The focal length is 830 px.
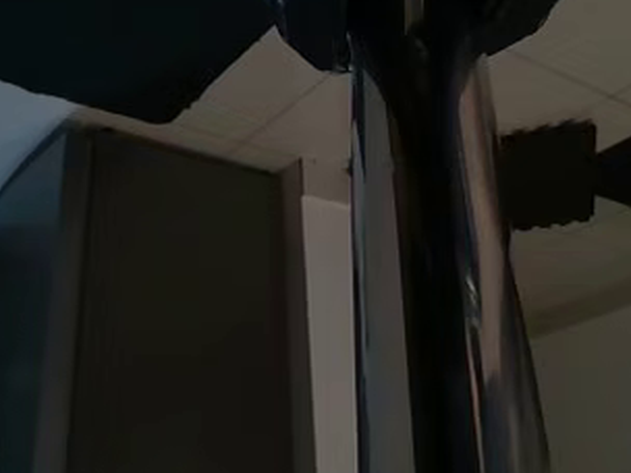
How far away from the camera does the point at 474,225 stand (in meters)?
0.08

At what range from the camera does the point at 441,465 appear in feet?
0.25

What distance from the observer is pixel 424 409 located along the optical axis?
7.9 cm

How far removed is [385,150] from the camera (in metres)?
0.09

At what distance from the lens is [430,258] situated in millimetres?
82

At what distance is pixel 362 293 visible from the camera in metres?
0.09

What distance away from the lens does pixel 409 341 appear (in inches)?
3.18
